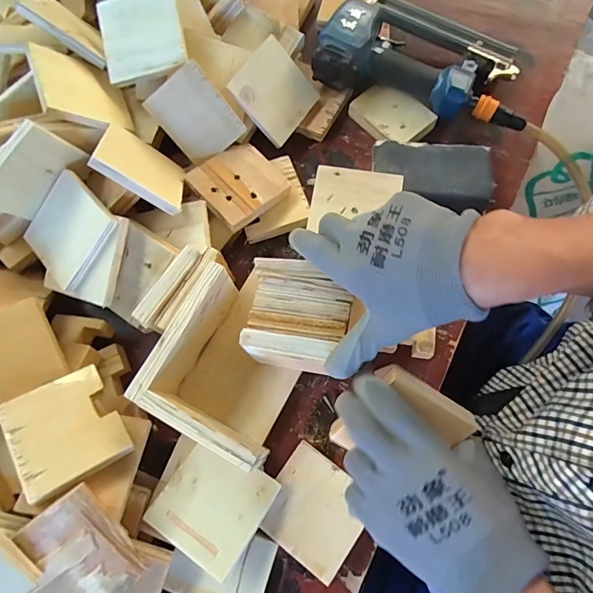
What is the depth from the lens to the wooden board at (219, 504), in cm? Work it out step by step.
Edges: (261, 470), (197, 565)
Actual span parallel to the image plane ≈ 10.4 cm
Apparent span = √((261 - 197)² + (565 - 470)²) = 115 px
Focal length ≈ 410 px
Depth = focal length × actual span / apparent span = 410 × 10.4 / 115 = 37.1 cm
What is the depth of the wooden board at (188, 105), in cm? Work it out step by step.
Edges: (167, 79), (225, 149)
Actual span parallel to the image plane ≈ 10.2 cm
Apparent span = √((225 - 167)² + (149 - 79)²) = 91 px
Depth = focal length × actual span / apparent span = 410 × 10.2 / 91 = 46.0 cm
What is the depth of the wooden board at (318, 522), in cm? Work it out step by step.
Edges: (276, 477), (356, 541)
Actual span parallel to the image plane ≈ 9.6 cm
Apparent span = √((356 - 276)² + (541 - 477)²) = 102 px
Depth = focal length × actual span / apparent span = 410 × 9.6 / 102 = 38.6 cm
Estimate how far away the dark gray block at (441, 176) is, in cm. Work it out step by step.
Edges: (373, 170), (494, 176)
Actual span parallel to the image plane ≈ 14.0 cm
Apparent span = √((494 - 373)² + (176 - 170)²) = 121 px
Depth = focal length × actual span / apparent span = 410 × 14.0 / 121 = 47.4 cm
